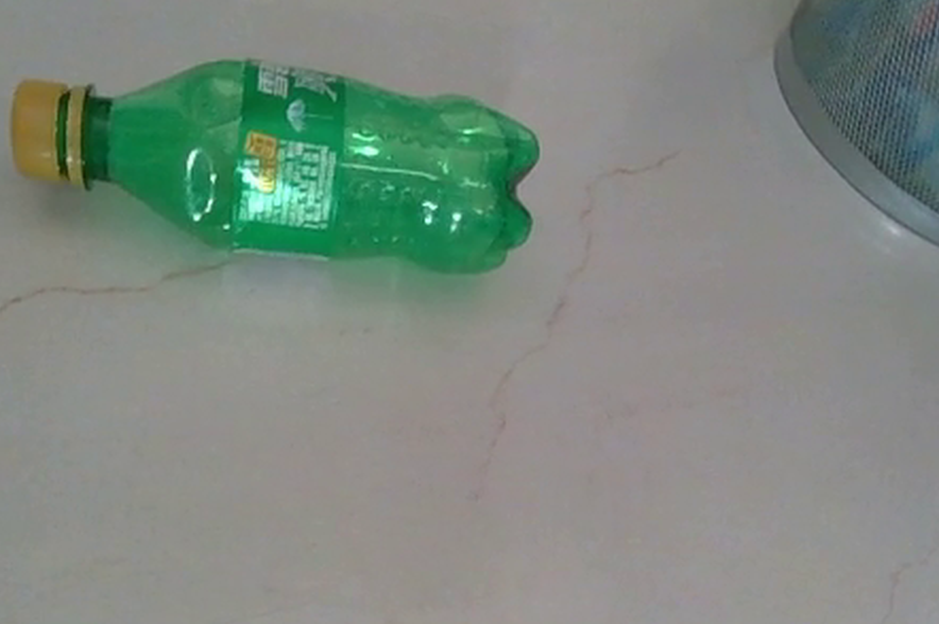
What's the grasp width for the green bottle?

Roughly 0.057 m.

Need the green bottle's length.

Roughly 0.155 m at its longest.

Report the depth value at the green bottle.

Roughly 0.248 m.

